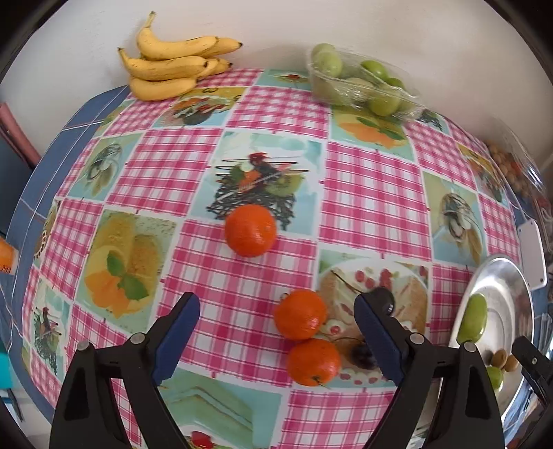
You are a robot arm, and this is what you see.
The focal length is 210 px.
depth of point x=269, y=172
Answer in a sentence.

The distance between the lens and point x=269, y=172 is 21 cm.

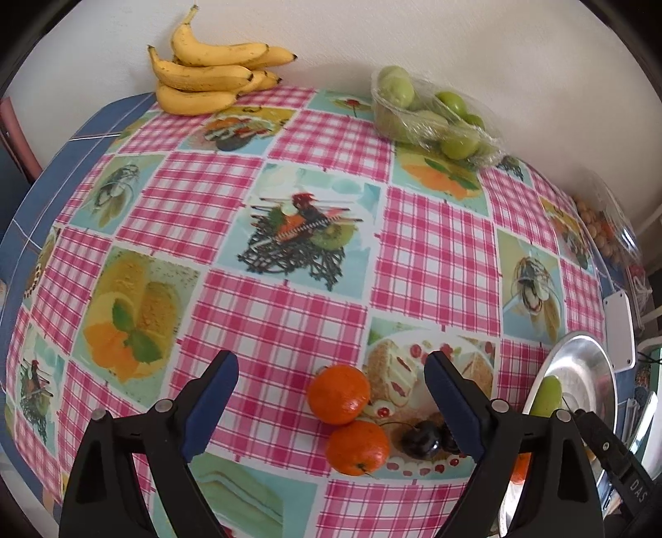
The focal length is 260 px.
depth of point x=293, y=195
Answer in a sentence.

The distance between the lens and point x=293, y=195 is 22 cm.

